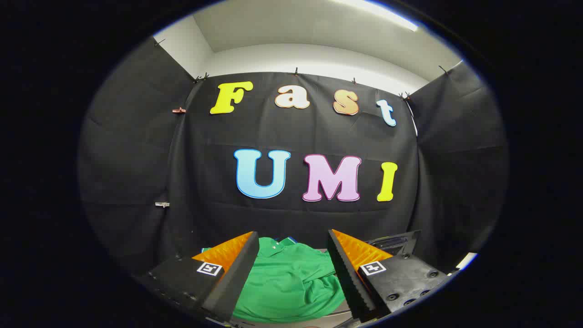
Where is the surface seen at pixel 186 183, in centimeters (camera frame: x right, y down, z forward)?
(-70.8, 13.2, 75.3)

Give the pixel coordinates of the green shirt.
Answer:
[291,282]

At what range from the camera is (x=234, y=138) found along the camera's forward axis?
842mm

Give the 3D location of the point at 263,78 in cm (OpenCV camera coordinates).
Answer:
(-25.9, -81.0, 95.2)

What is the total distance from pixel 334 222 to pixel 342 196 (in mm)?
189

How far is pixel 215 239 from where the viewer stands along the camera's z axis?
712 millimetres

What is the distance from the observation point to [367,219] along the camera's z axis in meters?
0.82

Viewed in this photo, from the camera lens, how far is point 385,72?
108.5 cm

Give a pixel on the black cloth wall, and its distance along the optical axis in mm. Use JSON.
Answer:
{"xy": [296, 132], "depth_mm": 885}

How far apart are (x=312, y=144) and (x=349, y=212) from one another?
53.9 cm

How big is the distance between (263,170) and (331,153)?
421mm

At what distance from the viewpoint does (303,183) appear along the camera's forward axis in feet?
2.73

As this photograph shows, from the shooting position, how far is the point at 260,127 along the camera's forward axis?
34.28 inches

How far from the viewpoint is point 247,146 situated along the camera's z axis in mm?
841

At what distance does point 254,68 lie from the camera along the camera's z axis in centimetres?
98.2

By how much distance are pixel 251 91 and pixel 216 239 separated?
1.20 m

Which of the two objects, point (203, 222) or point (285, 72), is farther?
point (285, 72)
